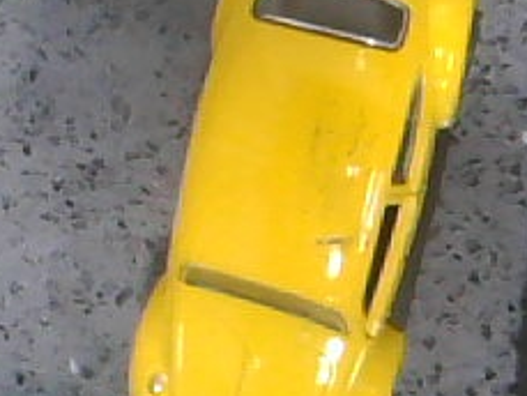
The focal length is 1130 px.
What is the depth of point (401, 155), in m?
0.187
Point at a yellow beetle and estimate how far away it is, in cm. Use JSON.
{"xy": [268, 344], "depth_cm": 18.9}
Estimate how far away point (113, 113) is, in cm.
22.7
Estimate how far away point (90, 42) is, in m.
0.228
